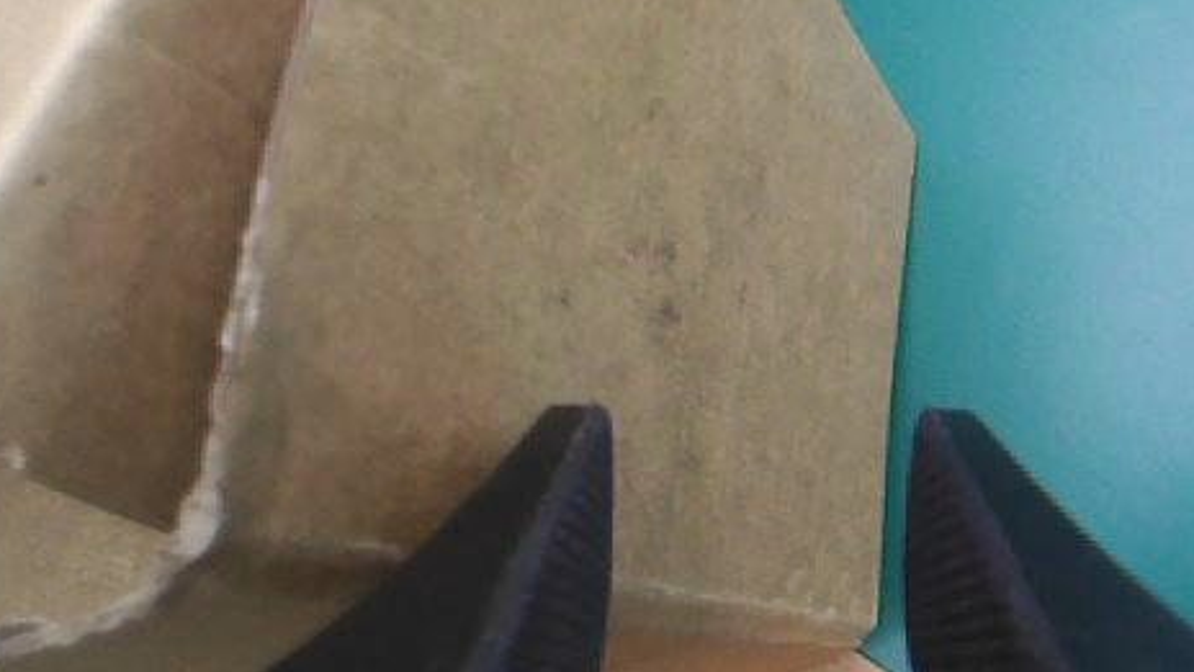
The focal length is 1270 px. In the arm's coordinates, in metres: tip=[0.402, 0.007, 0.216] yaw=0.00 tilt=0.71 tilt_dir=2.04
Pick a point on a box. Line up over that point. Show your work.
Box: at (567, 122)
Spot straight below the gripper: (1008, 506)
Error right in the picture ≈ -0.020 m
Error up in the picture ≈ 0.038 m
Picture right, in the arm's axes = (cos(yaw), sin(yaw)) = (cos(0.00), sin(0.00)) = (1.000, 0.000)
Picture up, in the arm's axes = (-sin(yaw), cos(yaw)) = (0.000, 1.000)
Move = error right * picture right + error up * picture up = -0.020 * (1.000, 0.000) + 0.038 * (0.000, 1.000) = (-0.020, 0.038) m
New position = tip + move = (0.402, 0.007) + (-0.020, 0.038) = (0.382, 0.045) m
Distance to move = sqrt((-0.020)^2 + 0.038^2) = 0.043 m
Lined up already (within 0.02 m)? 0.043 >= 0.02, so no
